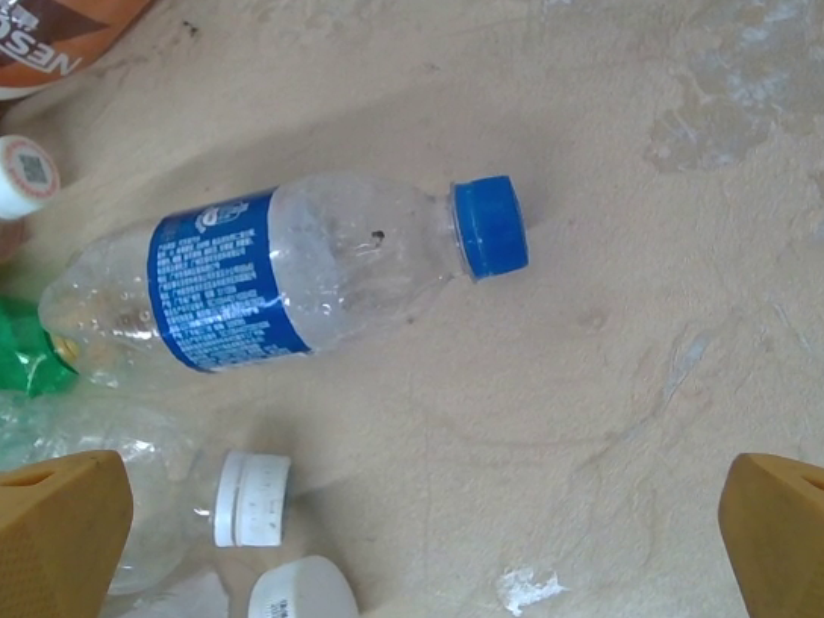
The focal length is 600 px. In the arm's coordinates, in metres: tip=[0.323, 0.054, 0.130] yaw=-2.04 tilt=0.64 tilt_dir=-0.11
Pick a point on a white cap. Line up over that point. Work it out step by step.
White cap: pixel (305, 596)
Spot straight below the gripper: (512, 404)
Offset right in the image ≈ -0.061 m
Offset up in the image ≈ -0.058 m
Image right, in the arm's axes = (cos(yaw), sin(yaw)) = (cos(-2.04), sin(-2.04)) = (-0.452, -0.892)
Image up, in the arm's axes = (-sin(yaw), cos(yaw)) = (0.892, -0.452)
Move = offset right · image right + offset up · image up = -0.061 · (-0.452, -0.892) + (-0.058) · (0.892, -0.452) = (-0.024, 0.081) m
Goal = tip + move = (0.323, 0.054) + (-0.024, 0.081) = (0.299, 0.135) m
Length of the move = √((-0.024)² + 0.081²) = 0.084 m
Lined up before the move (within 0.02 m)? 0.084 ≥ 0.02, so no
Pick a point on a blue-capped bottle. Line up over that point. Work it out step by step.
Blue-capped bottle: pixel (321, 261)
Spot straight below the gripper: (512, 404)
Offset right in the image ≈ -0.047 m
Offset up in the image ≈ 0.044 m
Image right, in the arm's axes = (cos(yaw), sin(yaw)) = (cos(-2.04), sin(-2.04)) = (-0.452, -0.892)
Image up, in the arm's axes = (-sin(yaw), cos(yaw)) = (0.892, -0.452)
Move = offset right · image right + offset up · image up = -0.047 · (-0.452, -0.892) + 0.044 · (0.892, -0.452) = (0.060, 0.022) m
Goal = tip + move = (0.323, 0.054) + (0.060, 0.022) = (0.383, 0.076) m
Length of the move = √(0.060² + 0.022²) = 0.064 m
Lined up before the move (within 0.02 m)? 0.064 ≥ 0.02, so no
